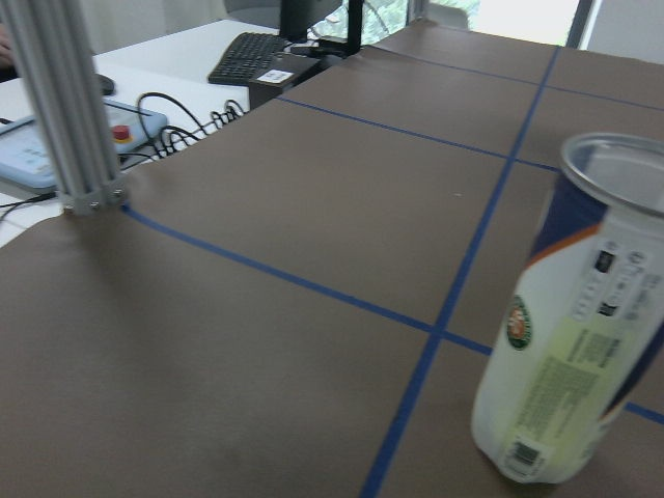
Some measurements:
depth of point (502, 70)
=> 111.2 centimetres
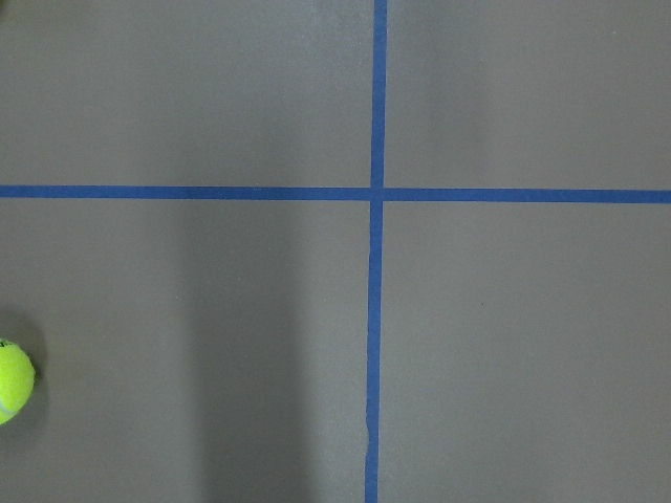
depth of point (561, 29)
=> 36.8 centimetres
